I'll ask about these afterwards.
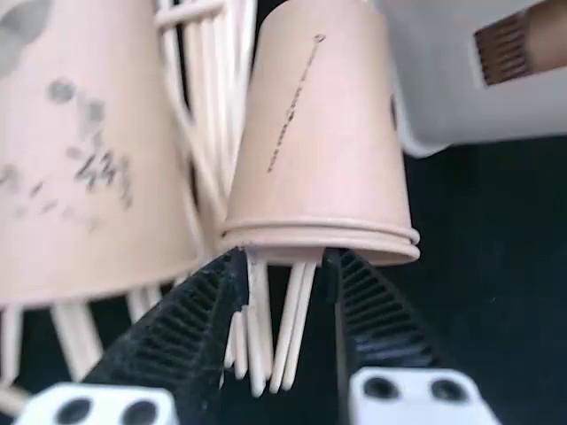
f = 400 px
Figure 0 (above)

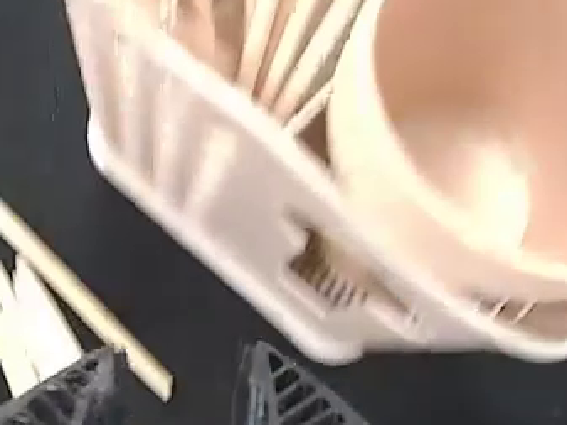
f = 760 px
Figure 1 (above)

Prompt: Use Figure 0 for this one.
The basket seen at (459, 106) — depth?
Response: The camera sees the basket seen at (459, 106) at a depth of 0.176 metres.

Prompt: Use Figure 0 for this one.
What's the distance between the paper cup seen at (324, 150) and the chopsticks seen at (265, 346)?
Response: Straight-line distance, the paper cup seen at (324, 150) to the chopsticks seen at (265, 346): 0.108 metres.

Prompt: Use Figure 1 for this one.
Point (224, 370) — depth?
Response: The depth at point (224, 370) is 0.293 metres.

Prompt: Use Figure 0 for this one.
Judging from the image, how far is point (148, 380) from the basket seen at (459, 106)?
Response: A string stretched from point (148, 380) to the basket seen at (459, 106) would measure 0.162 metres.

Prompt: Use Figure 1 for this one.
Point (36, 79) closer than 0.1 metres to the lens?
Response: no

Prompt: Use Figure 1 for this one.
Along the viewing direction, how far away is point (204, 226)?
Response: Along the camera's viewing axis, point (204, 226) is 0.274 metres out.

